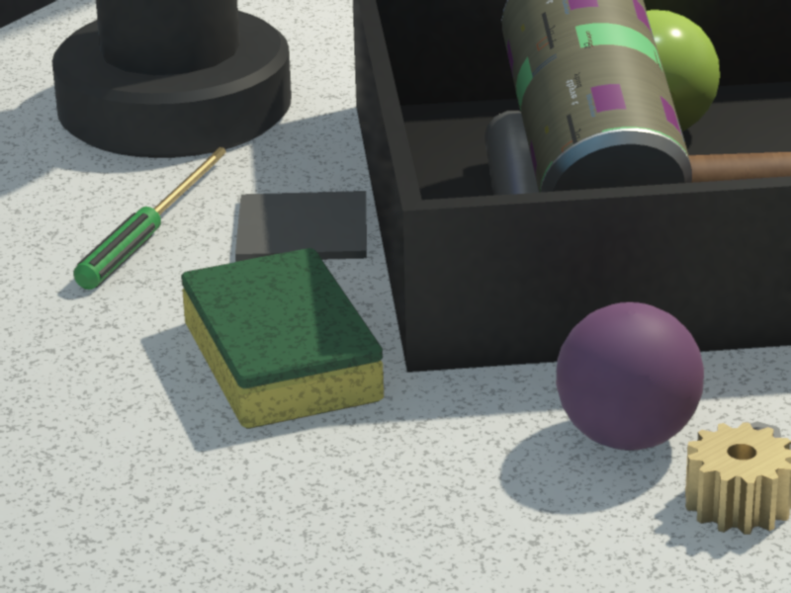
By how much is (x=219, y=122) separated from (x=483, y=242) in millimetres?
241

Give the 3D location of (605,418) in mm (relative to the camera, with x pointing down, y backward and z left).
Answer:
(46, -847, -79)

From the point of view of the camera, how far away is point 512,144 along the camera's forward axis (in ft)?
3.426

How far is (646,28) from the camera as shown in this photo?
39.80 inches

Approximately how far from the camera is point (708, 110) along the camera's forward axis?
3.718 feet

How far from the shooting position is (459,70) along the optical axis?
114.0 cm

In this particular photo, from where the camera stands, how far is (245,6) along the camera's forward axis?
1.273m

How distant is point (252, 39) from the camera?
1144mm

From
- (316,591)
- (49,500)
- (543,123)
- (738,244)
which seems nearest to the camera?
(316,591)

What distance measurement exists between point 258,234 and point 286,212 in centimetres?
2.4

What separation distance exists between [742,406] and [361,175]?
262mm

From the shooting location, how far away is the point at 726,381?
91.7cm

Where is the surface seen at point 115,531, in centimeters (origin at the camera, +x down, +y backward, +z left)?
(8.7, -83.6, 10.4)

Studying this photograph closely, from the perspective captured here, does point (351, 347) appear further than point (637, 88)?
No

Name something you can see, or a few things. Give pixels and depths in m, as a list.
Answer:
- can (593,95): 0.963 m
- gear (739,477): 0.818 m

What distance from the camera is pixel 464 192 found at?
106.1cm

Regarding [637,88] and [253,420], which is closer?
[253,420]

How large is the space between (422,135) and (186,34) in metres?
0.126
